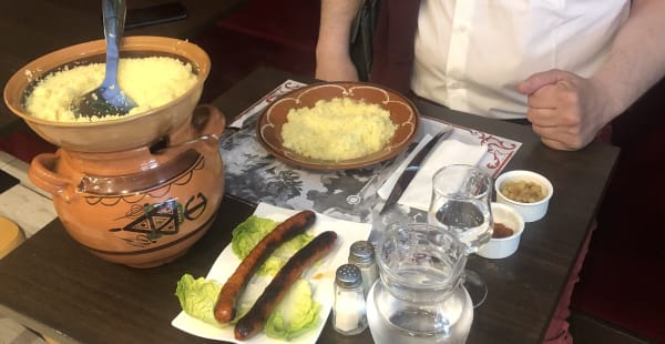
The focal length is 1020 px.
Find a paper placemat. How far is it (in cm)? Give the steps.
Position in the image: (330, 184)
Opposite edges: (226, 171), (505, 164)
Apparent span = √((505 - 226)² + (171 - 164)²) = 279 px
Real span ≈ 35.4 cm
Depth = focal length × real span / apparent span = 1020 × 35.4 / 279 = 129.4 cm
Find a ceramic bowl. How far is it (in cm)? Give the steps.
Position in the image: (330, 92)
Opposite edges: (256, 127), (418, 117)
Apparent span = √((418 - 256)² + (127 - 117)²) = 162 px
Real span ≈ 22.1 cm
Depth = focal length × real span / apparent span = 1020 × 22.1 / 162 = 139.1 cm
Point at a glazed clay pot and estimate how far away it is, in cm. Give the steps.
Position in the image: (137, 193)
Opposite edges: (55, 209), (222, 178)
Apparent span = √((222 - 55)² + (209 - 178)²) = 170 px
Real span ≈ 18.4 cm
Depth = focal length × real span / apparent span = 1020 × 18.4 / 170 = 110.4 cm
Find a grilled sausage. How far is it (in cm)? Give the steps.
Position in the image: (257, 261)
Opposite edges: (214, 313), (306, 210)
Apparent span = √((306 - 214)² + (313 - 210)²) = 138 px
Real span ≈ 15.1 cm
Depth = focal length × real span / apparent span = 1020 × 15.1 / 138 = 111.6 cm
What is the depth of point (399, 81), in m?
1.76
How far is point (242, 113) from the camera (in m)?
1.44
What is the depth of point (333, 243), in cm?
114.8
